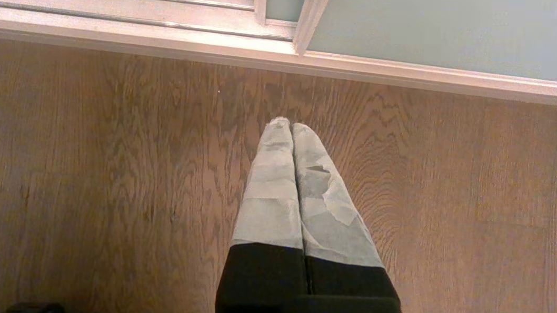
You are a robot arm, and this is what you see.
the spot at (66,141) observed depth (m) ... 0.567
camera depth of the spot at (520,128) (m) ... 0.645
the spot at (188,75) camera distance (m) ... 0.585
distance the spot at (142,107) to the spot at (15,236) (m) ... 0.316
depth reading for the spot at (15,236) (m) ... 0.558
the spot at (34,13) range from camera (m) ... 0.498
